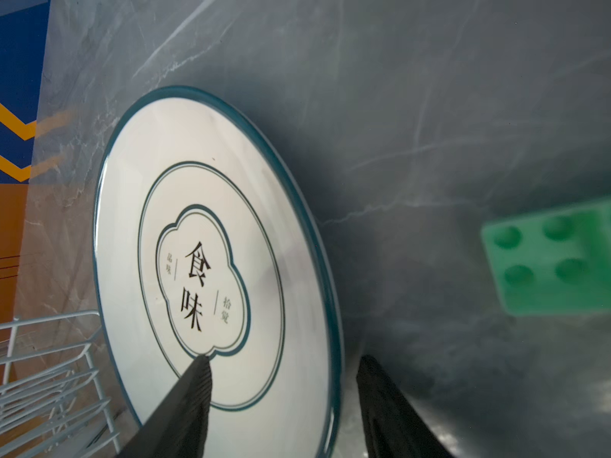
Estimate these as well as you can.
farthest of the green studded block near (573, 258) and the blue-lettered plate near (208, 254):
The blue-lettered plate
the spot at (425, 155) z distance from camera:
3.3 in
deeper of the spot at (406, 358) and the spot at (501, 98):
The spot at (406, 358)
point-to-point distance the spot at (425, 155)–the blue-lettered plate near (208, 254):
4.3 in
the spot at (455, 306) depth (from camera):
3.3 in
d(the spot at (335, 83), the spot at (455, 306)):
3.3 in
3D dist the spot at (406, 358) to the green studded block near (573, 258):
2.2 in
the spot at (501, 98) / the spot at (345, 91) distance:
1.8 in
